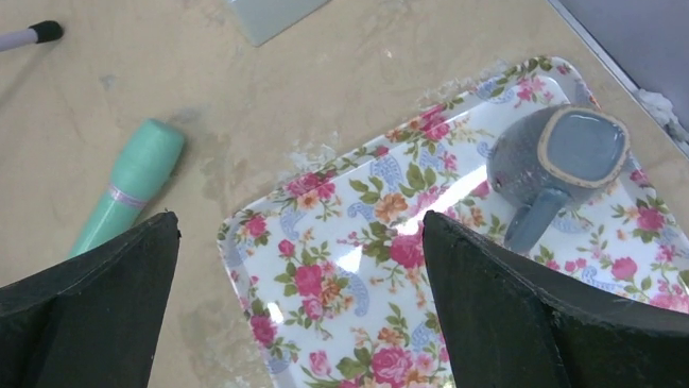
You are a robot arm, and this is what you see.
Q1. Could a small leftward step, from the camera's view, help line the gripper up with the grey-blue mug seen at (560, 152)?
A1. No

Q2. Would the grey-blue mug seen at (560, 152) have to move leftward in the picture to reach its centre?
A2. Yes

